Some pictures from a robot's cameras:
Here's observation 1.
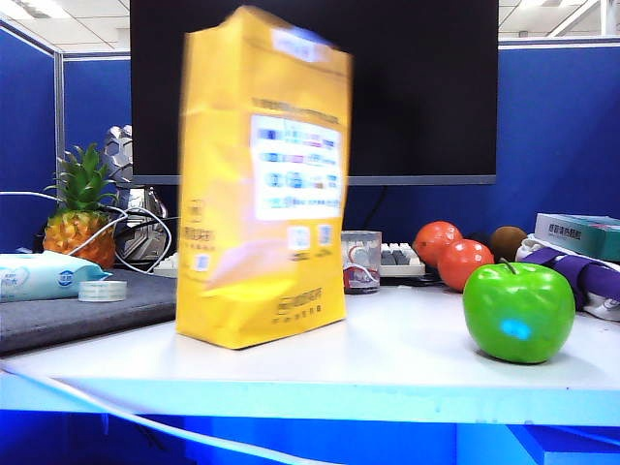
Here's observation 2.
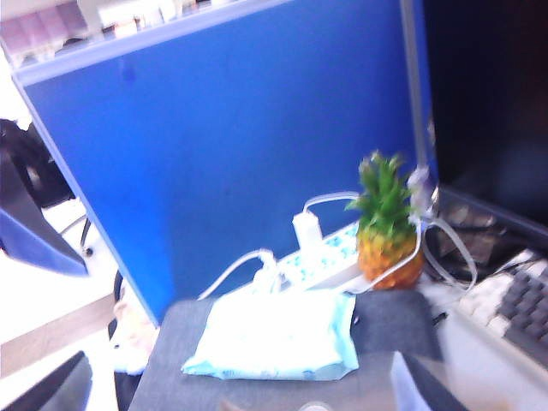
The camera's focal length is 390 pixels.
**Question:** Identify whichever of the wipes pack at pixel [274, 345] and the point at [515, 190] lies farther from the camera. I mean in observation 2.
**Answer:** the wipes pack at pixel [274, 345]

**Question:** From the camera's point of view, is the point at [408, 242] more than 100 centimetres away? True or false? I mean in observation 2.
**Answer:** false

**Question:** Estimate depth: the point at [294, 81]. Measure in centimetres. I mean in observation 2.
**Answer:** approx. 62.8 centimetres

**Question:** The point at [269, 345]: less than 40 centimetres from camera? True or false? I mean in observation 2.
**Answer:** false

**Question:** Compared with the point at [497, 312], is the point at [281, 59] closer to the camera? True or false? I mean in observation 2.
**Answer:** false

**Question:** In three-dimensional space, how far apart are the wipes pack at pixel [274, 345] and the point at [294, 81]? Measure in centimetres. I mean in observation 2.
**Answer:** approx. 40.2 centimetres

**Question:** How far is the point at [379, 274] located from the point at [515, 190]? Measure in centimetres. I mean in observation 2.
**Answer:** approx. 24.2 centimetres

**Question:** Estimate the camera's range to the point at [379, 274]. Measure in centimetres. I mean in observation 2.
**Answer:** approx. 59.8 centimetres

